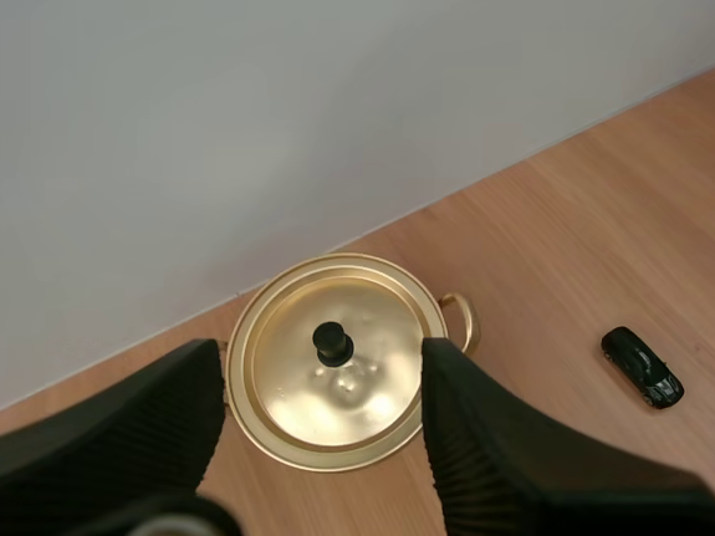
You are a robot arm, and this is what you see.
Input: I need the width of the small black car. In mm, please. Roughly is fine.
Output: 27 mm
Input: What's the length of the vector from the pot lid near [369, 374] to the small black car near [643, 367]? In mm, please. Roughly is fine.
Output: 216 mm
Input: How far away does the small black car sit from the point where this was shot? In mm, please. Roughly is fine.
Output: 375 mm
